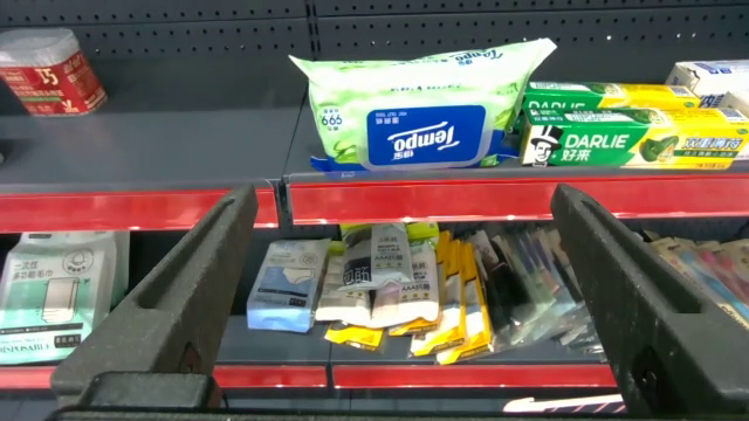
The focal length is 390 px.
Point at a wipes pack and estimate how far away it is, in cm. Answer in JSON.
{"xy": [421, 105], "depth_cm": 29.0}
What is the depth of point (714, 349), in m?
0.069
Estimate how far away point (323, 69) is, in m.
0.283
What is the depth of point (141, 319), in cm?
7.6
